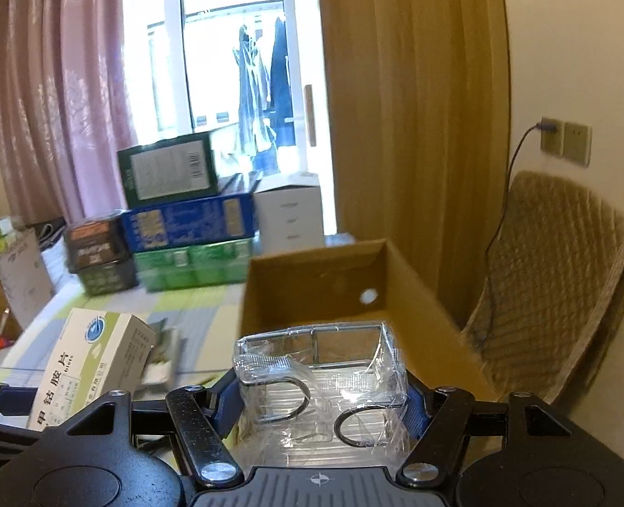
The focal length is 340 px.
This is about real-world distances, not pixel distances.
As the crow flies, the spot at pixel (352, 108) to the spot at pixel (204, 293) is 0.536 m.
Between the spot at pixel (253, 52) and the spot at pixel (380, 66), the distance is 1.653 m.
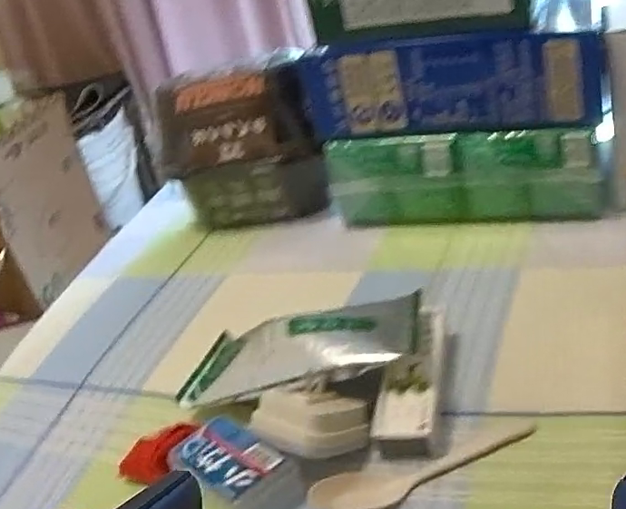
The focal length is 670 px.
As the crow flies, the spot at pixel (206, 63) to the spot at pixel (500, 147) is 1.343 m.
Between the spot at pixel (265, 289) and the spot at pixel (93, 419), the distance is 0.206 m.
